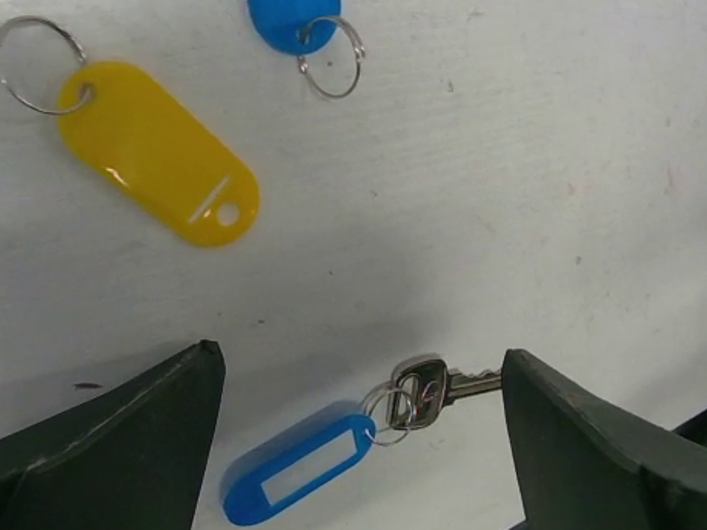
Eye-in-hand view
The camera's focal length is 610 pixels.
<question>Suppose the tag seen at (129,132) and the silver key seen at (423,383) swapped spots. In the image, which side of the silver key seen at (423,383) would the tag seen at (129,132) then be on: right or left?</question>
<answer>right</answer>
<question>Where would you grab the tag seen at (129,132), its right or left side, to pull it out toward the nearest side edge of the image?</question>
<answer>left</answer>
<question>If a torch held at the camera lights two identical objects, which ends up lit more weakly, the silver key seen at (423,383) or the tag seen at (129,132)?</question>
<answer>the silver key</answer>
